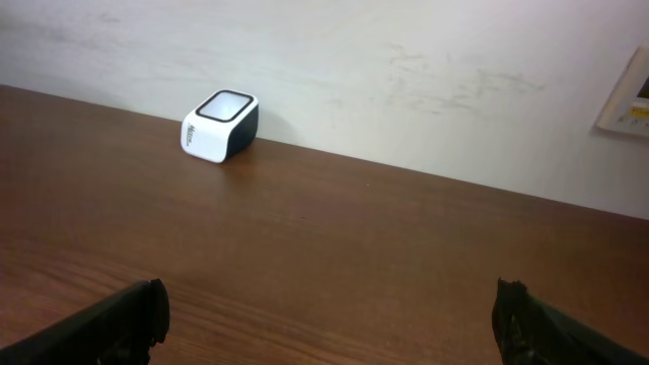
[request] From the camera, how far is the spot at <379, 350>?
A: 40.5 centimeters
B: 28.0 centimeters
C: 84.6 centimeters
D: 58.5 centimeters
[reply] B
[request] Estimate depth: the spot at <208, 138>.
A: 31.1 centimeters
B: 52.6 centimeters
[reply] B
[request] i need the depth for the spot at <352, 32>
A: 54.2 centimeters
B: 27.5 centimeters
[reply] A
